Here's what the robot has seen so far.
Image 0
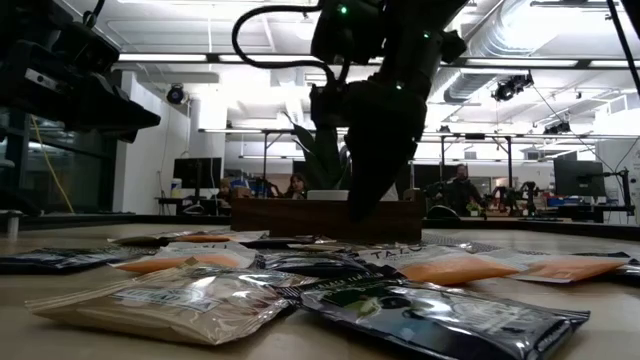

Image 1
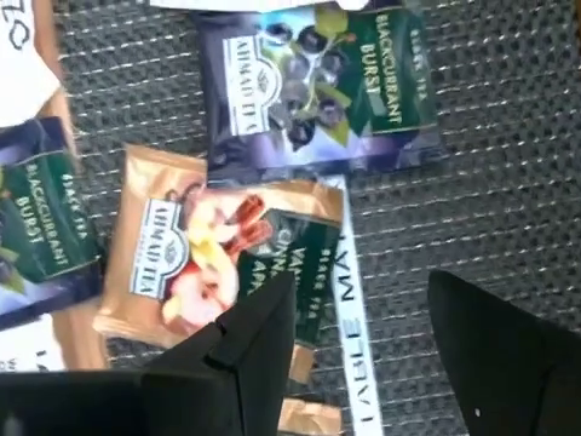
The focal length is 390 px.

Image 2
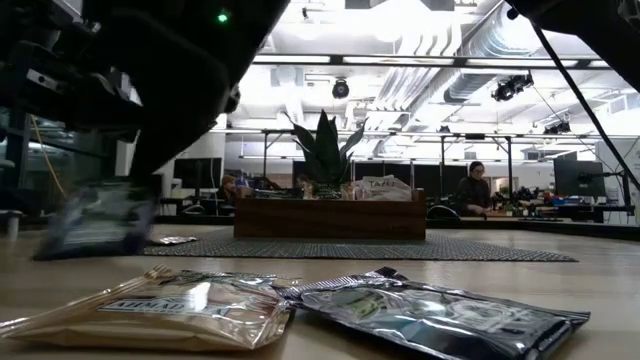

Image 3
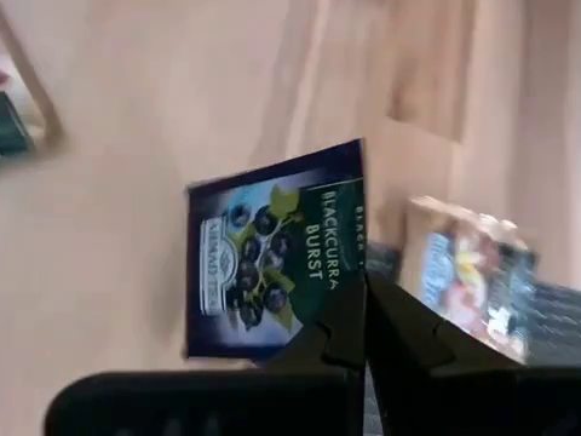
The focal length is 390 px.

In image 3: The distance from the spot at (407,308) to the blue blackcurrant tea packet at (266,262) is 0.06 m.
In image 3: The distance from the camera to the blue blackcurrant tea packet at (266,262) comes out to 0.13 m.
